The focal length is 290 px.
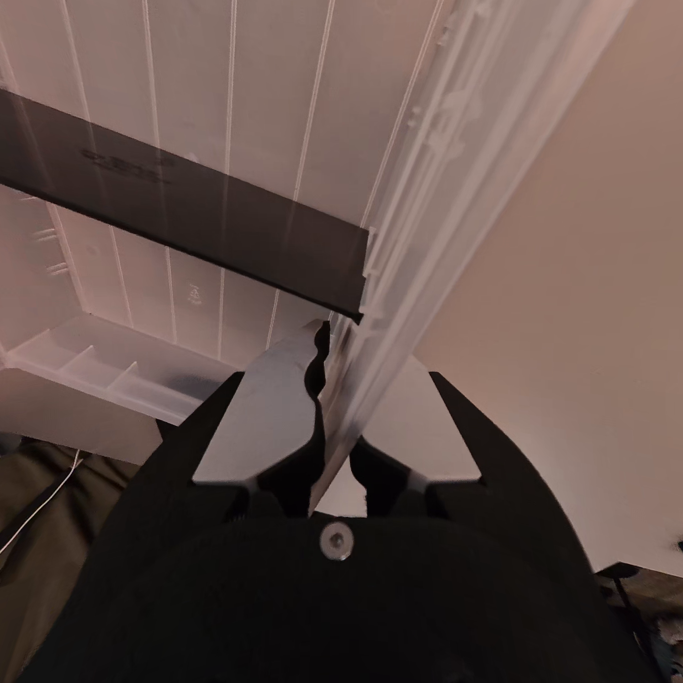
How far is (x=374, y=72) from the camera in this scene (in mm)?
107

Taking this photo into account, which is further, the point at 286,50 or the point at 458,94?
the point at 286,50

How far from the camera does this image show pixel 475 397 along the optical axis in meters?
0.191

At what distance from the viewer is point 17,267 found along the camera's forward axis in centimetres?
17.2

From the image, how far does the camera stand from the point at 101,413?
1.021 feet

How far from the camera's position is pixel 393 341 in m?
0.065

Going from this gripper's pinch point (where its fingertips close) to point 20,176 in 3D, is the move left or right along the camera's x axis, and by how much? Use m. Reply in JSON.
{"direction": "left", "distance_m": 0.099}

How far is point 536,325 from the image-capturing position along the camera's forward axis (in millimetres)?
153

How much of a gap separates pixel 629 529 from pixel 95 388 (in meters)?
0.429

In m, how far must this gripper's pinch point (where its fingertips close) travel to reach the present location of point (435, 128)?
0.088

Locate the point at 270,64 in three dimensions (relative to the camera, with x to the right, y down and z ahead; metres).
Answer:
(-0.028, -0.108, 0.112)

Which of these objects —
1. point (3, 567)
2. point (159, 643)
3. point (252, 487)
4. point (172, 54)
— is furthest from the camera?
point (3, 567)

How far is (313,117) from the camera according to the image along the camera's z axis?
11.9 centimetres

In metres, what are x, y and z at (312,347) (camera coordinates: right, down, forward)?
(-0.011, 0.002, 0.109)

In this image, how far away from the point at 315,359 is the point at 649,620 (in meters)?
3.163

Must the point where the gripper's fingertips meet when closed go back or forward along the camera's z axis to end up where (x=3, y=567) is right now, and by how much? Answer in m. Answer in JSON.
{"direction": "forward", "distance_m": 0.186}

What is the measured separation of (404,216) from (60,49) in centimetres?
16.8

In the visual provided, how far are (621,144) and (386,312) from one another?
0.117 meters

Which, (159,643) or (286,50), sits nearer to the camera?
(159,643)

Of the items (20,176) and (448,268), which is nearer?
(448,268)

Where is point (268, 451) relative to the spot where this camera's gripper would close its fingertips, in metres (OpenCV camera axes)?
(-0.017, 0.034, -0.075)

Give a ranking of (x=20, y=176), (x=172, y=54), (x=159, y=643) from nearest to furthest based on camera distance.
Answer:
(x=159, y=643) → (x=20, y=176) → (x=172, y=54)

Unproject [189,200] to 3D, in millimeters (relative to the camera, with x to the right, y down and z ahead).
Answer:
(-58, -54, 109)

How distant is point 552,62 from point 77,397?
41.2 centimetres

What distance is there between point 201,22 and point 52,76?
3.12 inches

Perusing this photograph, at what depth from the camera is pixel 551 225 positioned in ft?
0.409

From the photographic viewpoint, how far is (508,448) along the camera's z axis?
0.232 feet
